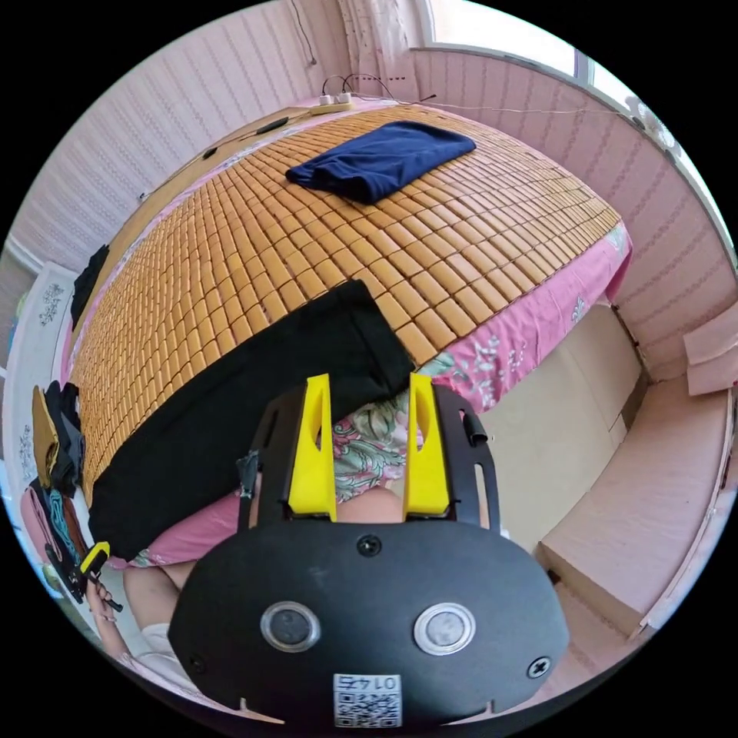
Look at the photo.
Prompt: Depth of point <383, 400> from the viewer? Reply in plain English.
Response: I'd estimate 0.212 m.

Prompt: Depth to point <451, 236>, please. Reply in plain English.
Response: Its depth is about 0.239 m.

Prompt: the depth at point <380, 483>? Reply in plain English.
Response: 0.235 m or so.

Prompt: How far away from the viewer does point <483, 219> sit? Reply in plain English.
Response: Depth: 0.240 m.

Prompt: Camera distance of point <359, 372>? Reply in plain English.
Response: It's roughly 0.215 m from the lens.

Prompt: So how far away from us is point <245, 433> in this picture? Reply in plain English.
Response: Roughly 0.214 m.

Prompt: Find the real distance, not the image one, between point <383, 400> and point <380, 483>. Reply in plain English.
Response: ~0.104 m

